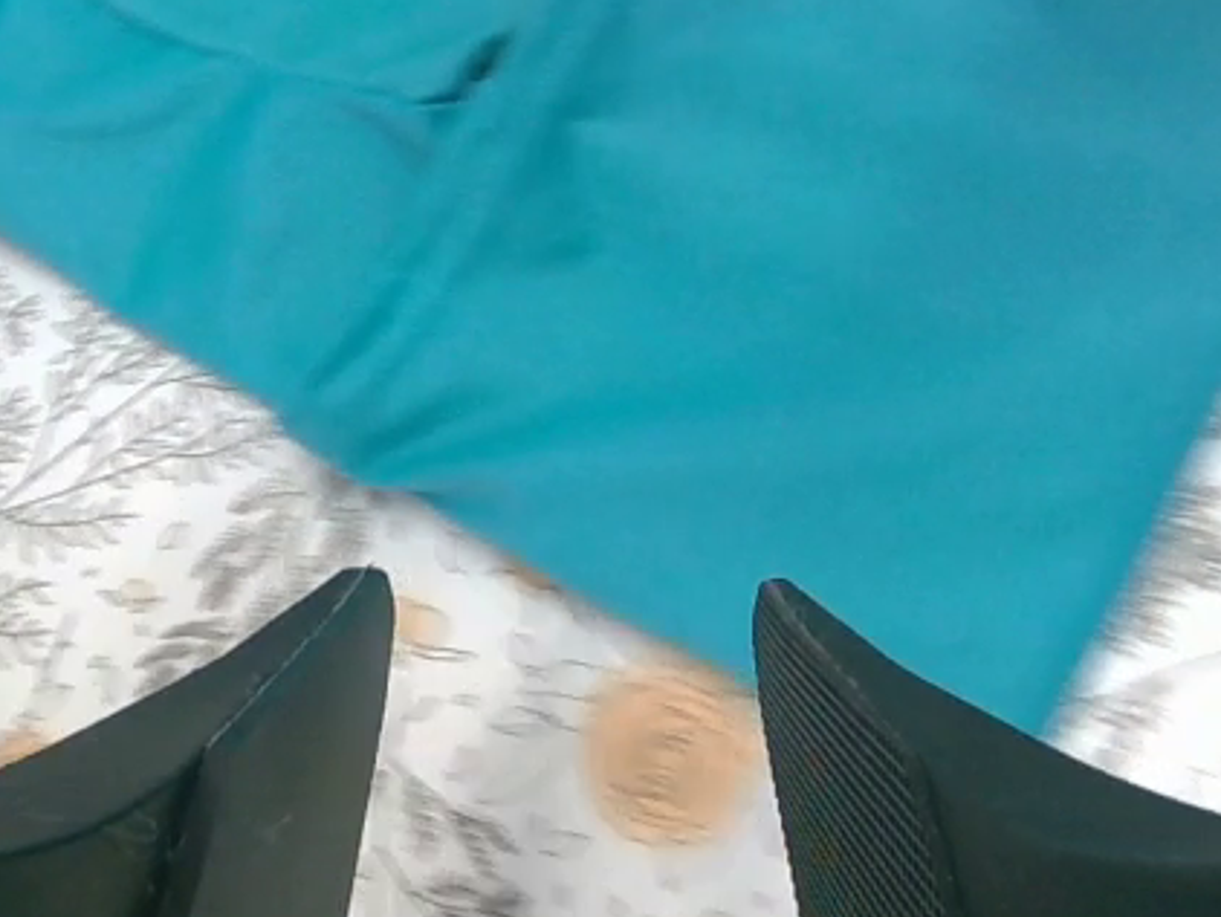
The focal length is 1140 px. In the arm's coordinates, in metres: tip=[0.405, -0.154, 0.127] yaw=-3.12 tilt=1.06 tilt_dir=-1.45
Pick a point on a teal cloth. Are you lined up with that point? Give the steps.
Teal cloth: pixel (727, 175)
Spot straight below the gripper: (647, 627)
Offset right in the image: about 0.019 m
Offset up in the image: about 0.105 m
Image right, in the arm's axes = (cos(yaw), sin(yaw)) = (cos(-3.12), sin(-3.12)) = (-1.000, -0.022)
Image up, in the arm's axes = (-sin(yaw), cos(yaw)) = (0.022, -1.000)
Move = offset right * image right + offset up * image up = 0.019 * (-1.000, -0.022) + 0.105 * (0.022, -1.000) = (-0.017, -0.105) m
Target = tip + move = (0.405, -0.154) + (-0.017, -0.105) = (0.388, -0.259) m
Distance to move = sqrt((-0.017)^2 + (-0.105)^2) = 0.106 m
Lined up (within 0.02 m)? 0.106 >= 0.02, so no
